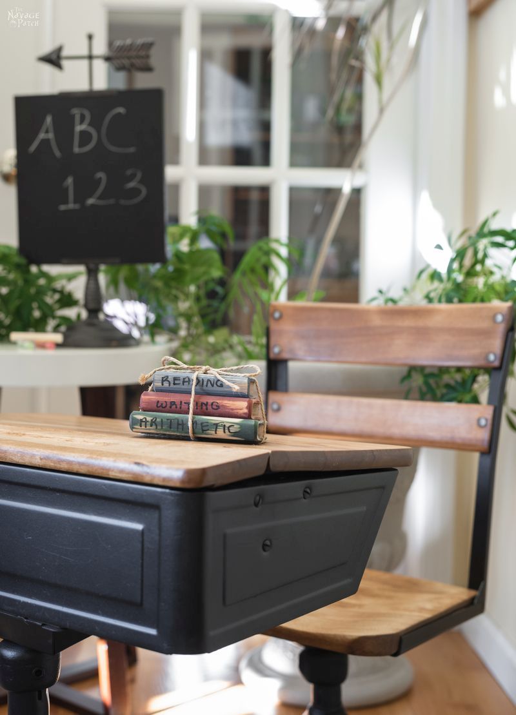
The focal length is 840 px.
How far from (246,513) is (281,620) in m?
0.13

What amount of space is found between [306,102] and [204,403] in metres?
1.94

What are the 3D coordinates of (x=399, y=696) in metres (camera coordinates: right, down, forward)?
(0.30, 0.71, 1.76)

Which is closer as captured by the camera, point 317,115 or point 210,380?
point 210,380

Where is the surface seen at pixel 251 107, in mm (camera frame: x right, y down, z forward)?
(-19, -773, 2590)

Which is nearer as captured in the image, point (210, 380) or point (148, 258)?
point (210, 380)

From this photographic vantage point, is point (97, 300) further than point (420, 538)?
No

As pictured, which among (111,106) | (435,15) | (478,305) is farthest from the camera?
(435,15)

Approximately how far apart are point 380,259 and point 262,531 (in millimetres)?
1883

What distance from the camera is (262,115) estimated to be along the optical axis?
8.50ft

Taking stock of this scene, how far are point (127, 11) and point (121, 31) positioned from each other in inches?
2.6

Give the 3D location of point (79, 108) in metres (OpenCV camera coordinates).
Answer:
(-0.40, -0.56, 1.88)

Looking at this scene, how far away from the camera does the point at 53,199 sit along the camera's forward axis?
6.24 ft

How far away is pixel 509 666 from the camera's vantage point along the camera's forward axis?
1806 millimetres

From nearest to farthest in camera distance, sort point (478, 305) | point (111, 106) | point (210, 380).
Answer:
1. point (210, 380)
2. point (478, 305)
3. point (111, 106)

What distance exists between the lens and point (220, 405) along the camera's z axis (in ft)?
2.75

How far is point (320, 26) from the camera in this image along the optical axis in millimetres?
2020

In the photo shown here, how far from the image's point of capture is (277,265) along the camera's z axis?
2.50 m

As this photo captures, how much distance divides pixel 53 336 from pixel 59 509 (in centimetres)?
103

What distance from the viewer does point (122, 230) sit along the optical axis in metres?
1.87

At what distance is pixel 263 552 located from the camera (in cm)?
75

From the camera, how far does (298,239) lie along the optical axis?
2.58m

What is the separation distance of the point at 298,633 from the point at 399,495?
30.3 inches
